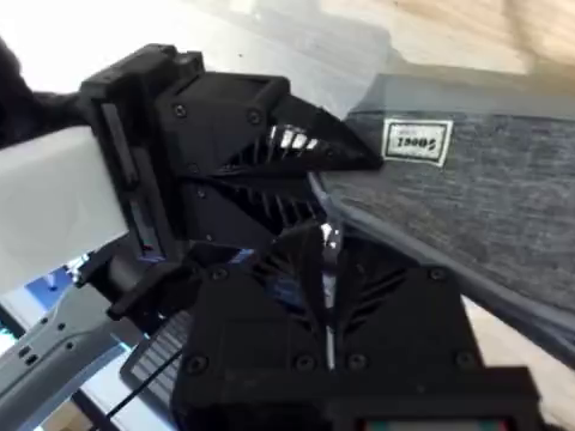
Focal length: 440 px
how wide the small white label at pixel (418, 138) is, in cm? 2.0 centimetres.
